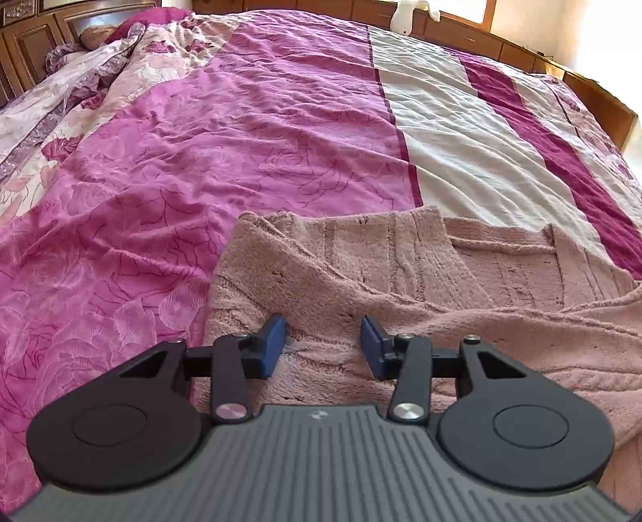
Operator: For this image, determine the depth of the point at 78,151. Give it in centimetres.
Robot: approx. 26.3 cm
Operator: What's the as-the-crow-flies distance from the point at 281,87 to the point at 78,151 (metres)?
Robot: approx. 0.342 m
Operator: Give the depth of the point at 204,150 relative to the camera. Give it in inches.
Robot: approx. 11.0 in
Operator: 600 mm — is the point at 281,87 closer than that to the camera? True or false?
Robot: true
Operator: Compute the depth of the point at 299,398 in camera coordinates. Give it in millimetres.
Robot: approx. 126 mm
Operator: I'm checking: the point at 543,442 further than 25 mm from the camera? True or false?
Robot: true
